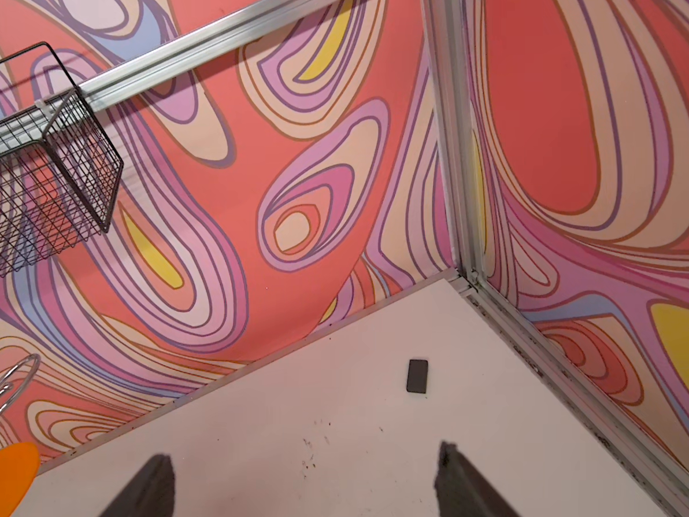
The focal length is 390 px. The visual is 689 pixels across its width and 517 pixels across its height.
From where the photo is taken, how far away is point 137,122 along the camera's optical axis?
1.478ft

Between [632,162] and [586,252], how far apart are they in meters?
0.12

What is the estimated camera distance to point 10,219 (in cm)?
45.0

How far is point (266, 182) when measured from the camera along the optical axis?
0.54 meters

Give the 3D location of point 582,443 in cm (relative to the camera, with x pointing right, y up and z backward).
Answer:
(25.1, -18.6, -45.5)

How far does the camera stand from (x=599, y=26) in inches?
12.92

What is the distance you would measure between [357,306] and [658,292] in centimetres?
41.3

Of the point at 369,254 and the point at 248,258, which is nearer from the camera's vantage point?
the point at 248,258

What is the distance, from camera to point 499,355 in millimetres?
555

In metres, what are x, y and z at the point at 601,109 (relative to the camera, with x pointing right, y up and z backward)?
(0.214, 0.119, -0.357)

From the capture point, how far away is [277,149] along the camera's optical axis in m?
0.53

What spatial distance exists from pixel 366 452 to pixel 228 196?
0.37 meters

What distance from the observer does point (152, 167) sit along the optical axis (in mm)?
481

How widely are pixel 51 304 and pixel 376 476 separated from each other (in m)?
0.50

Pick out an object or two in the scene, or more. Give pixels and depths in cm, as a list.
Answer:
- small black block (418,375): 55.6 cm

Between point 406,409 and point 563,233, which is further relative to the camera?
point 406,409

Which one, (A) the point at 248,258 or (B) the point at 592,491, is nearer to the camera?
(B) the point at 592,491

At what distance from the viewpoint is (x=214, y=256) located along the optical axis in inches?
22.44
